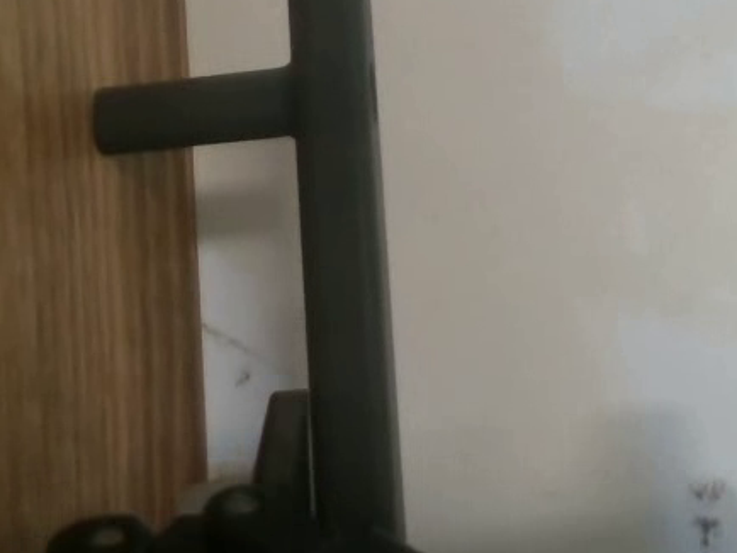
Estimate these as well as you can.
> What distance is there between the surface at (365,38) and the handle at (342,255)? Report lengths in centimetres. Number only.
4.2
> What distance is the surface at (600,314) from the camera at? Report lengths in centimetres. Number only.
24.5
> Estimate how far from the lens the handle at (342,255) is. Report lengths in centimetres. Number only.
18.0
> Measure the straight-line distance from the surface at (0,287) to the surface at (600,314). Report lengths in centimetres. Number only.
13.8
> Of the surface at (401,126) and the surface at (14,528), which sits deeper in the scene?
surface at (401,126)
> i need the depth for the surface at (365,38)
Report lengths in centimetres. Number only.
19.0
